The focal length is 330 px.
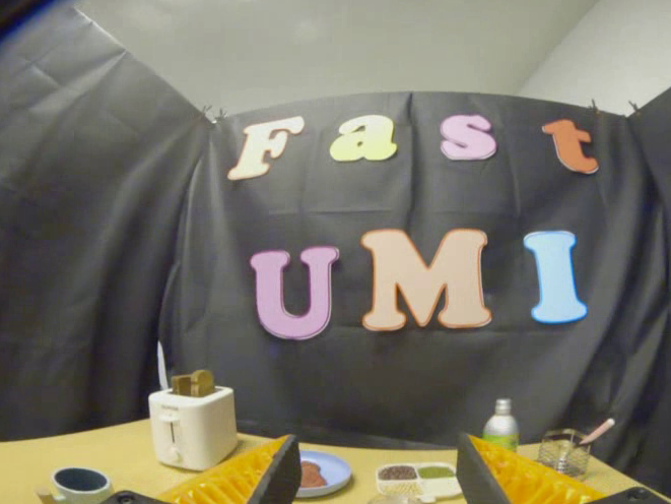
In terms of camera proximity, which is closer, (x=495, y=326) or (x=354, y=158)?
(x=495, y=326)

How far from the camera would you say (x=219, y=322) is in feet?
3.538

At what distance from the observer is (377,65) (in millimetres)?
1890

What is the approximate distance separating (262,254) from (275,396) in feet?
1.734

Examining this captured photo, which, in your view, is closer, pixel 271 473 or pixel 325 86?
pixel 271 473

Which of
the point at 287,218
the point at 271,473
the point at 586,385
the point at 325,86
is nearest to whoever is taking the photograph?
the point at 271,473

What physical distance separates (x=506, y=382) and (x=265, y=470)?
81.1cm

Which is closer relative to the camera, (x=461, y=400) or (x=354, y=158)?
(x=461, y=400)

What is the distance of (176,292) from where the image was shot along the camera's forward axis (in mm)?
1171

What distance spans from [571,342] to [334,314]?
66.5cm

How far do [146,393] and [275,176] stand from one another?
100.9 cm

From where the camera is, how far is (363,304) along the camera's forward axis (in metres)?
0.913

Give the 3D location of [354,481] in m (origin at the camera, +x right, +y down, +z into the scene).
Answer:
(0.016, 0.455, 0.452)

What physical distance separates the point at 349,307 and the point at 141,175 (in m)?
0.998

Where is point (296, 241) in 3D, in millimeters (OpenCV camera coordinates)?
(-125, -42, 1070)

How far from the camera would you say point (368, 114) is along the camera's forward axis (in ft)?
3.884

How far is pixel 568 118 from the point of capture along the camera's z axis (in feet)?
3.060

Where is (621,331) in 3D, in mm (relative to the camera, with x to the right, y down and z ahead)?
(770, 211, 630)

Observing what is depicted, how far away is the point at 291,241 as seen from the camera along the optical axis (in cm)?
107.8

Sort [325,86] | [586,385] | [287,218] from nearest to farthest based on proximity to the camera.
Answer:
[586,385] → [287,218] → [325,86]

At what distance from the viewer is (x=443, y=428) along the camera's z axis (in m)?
0.726

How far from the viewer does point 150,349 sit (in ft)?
3.394

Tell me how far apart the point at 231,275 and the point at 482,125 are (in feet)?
3.431
